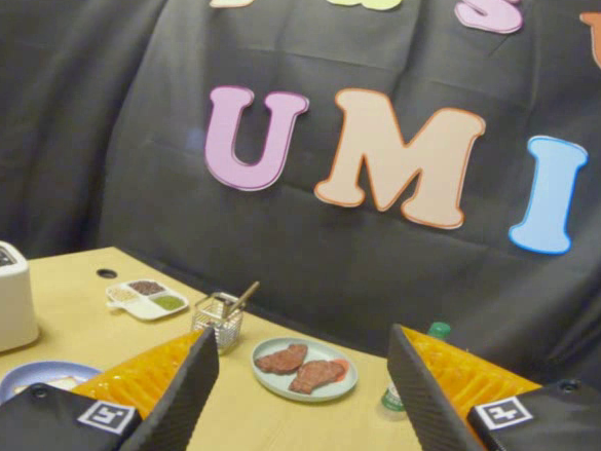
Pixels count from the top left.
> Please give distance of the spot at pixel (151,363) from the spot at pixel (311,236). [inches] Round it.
27
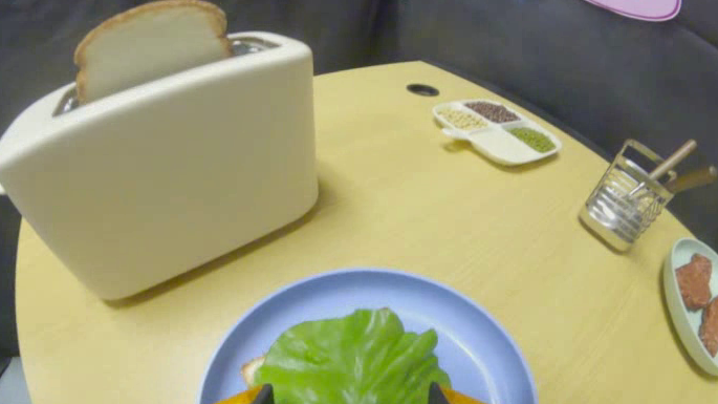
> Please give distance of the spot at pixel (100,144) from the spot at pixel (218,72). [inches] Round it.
3
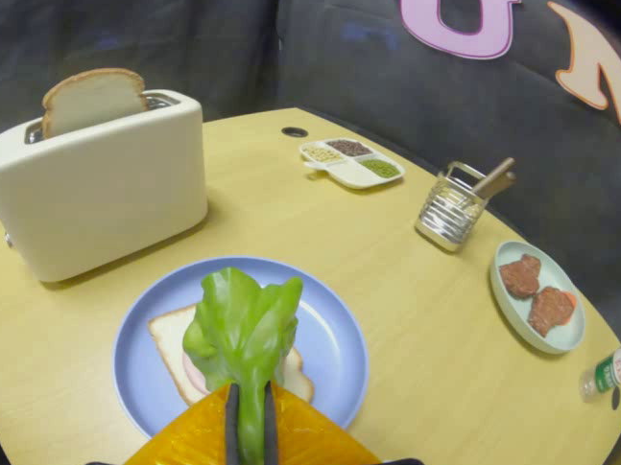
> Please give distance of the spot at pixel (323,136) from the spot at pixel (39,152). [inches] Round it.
22
